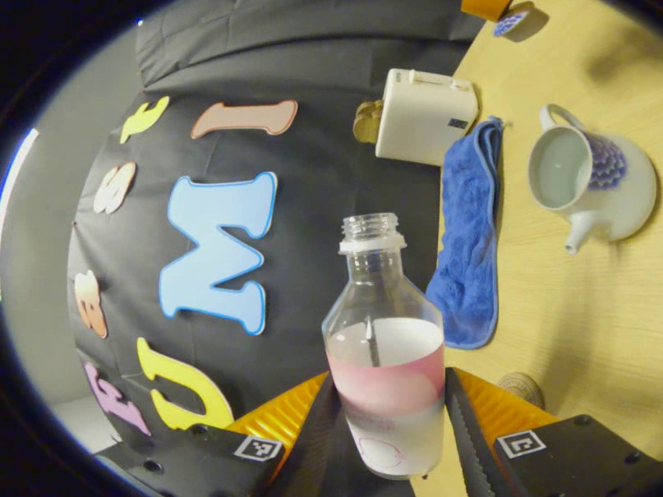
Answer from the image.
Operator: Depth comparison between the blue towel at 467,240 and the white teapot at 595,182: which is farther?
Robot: blue towel
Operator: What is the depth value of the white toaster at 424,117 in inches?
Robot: 13.4
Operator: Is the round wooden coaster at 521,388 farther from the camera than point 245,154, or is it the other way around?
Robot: point 245,154
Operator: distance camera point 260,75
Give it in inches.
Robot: 17.4
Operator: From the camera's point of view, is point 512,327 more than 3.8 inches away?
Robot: yes
